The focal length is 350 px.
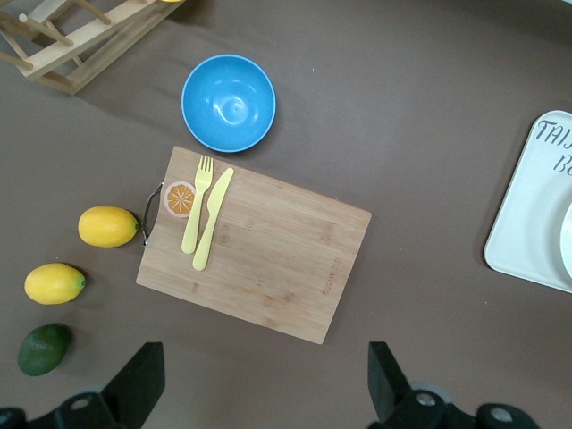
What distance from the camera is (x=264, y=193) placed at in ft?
1.791

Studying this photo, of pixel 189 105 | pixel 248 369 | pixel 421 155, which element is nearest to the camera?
pixel 189 105

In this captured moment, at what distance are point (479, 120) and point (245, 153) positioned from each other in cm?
37.1

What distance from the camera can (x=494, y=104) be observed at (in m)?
0.534

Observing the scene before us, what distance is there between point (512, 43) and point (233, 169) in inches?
18.33

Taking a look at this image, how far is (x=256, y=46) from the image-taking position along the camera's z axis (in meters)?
0.527

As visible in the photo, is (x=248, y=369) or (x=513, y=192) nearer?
(x=513, y=192)

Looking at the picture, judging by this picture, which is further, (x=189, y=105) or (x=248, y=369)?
(x=248, y=369)

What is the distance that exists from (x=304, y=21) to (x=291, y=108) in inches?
5.12

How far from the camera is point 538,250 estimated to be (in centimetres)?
56.2

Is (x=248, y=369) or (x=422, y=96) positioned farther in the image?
(x=248, y=369)

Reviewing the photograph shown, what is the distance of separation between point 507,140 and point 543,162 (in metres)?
0.068

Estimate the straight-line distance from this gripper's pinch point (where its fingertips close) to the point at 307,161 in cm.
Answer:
41.8

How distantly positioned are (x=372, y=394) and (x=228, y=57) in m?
0.469

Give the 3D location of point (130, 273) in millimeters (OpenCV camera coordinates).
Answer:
(-269, 94, 584)

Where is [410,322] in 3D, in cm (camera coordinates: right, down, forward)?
(20.7, 17.7, 58.7)

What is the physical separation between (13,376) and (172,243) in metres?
0.394

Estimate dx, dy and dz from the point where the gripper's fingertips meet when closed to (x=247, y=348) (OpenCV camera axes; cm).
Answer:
(-6.2, 16.3, 43.5)

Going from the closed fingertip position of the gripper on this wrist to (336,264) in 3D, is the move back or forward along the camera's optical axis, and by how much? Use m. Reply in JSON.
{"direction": "forward", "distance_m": 0.396}

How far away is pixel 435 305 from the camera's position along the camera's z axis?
58.2 centimetres

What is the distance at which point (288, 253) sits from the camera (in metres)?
0.558

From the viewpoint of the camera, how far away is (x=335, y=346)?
59.6cm

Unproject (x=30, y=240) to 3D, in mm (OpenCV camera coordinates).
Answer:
(-435, 38, 578)

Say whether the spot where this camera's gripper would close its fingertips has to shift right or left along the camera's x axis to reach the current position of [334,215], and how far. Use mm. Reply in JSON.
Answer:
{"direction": "right", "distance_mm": 83}

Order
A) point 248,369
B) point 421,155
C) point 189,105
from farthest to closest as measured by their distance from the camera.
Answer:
point 248,369, point 421,155, point 189,105

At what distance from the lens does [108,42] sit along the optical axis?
1.666 feet

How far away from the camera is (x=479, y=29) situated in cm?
51.8
